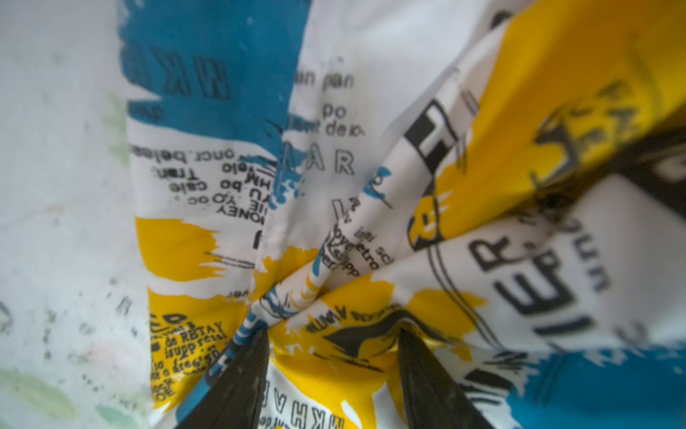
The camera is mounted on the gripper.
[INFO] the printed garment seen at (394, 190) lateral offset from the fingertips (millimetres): 17 to the right
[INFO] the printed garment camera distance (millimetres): 64
